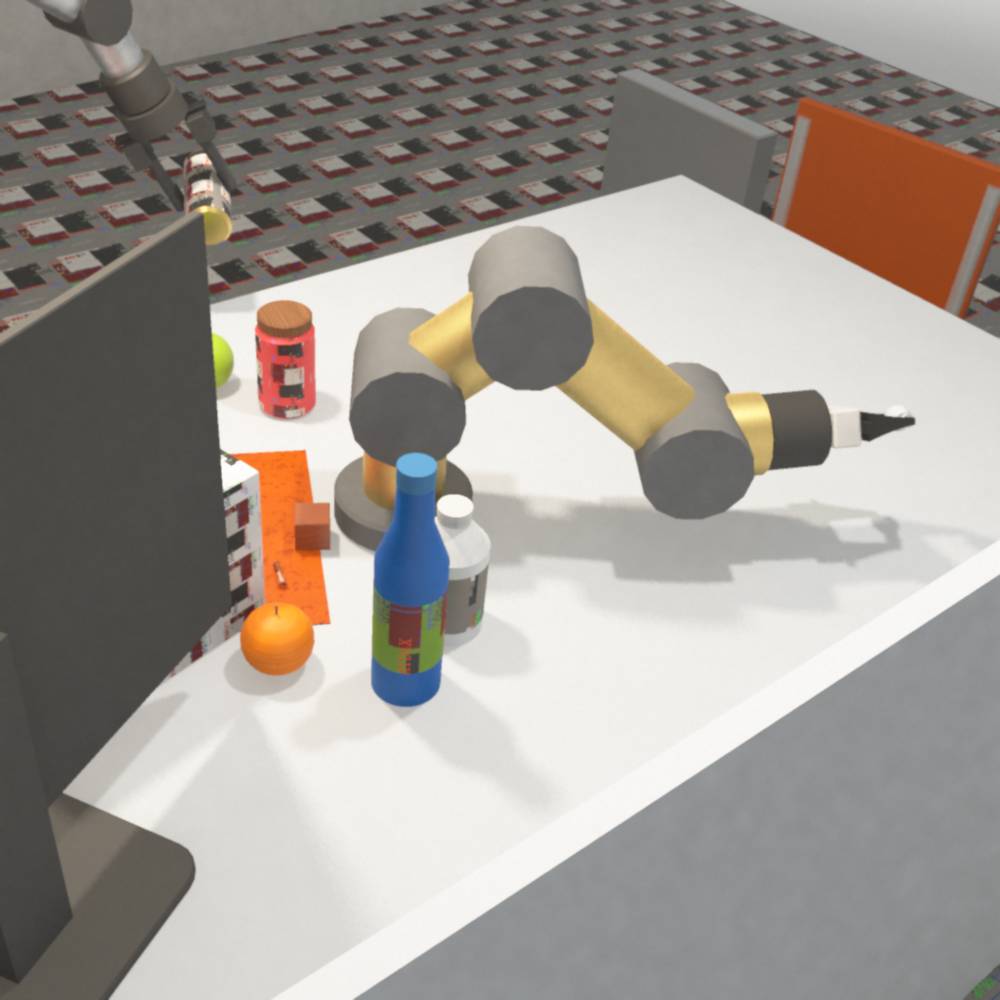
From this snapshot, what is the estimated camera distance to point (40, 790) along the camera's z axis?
74.4cm

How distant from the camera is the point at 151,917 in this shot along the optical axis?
2.742ft

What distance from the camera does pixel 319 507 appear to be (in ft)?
3.810

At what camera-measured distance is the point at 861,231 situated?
2.272 metres

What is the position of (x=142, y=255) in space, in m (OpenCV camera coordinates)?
(-0.212, -0.145, 0.720)

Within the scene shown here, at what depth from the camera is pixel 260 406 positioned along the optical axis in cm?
133.3

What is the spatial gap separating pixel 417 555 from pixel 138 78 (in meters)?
0.699

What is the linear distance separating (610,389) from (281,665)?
1.224 feet

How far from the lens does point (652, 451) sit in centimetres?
109.3

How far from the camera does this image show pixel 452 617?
1.056 metres

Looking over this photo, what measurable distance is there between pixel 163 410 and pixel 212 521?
0.132 meters

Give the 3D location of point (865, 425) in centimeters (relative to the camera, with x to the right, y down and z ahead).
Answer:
(33.9, -6.9, 112.5)

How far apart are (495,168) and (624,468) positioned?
9.466ft

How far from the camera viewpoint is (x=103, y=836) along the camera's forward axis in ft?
2.898

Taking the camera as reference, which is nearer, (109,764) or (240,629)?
(109,764)

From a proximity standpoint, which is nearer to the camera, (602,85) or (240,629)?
(240,629)
